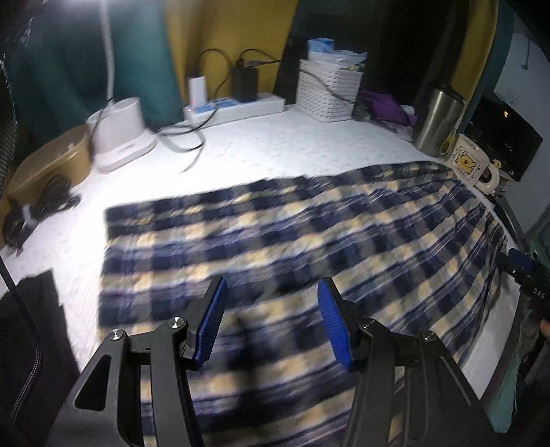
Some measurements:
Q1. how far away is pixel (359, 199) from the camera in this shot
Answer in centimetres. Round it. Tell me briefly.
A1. From the lens, pixel (359, 199) is about 22 cm away.

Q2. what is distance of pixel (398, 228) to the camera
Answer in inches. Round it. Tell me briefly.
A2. Relative to the camera, pixel (398, 228) sits at a depth of 8 in.

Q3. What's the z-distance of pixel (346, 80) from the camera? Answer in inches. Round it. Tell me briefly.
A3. Along the camera's viewing axis, pixel (346, 80) is 13 in out.

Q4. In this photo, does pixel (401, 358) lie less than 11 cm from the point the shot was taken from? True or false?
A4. True.

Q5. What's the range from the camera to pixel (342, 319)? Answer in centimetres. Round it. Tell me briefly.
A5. The camera sees pixel (342, 319) at a depth of 8 cm.

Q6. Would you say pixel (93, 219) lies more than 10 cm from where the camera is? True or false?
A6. True.

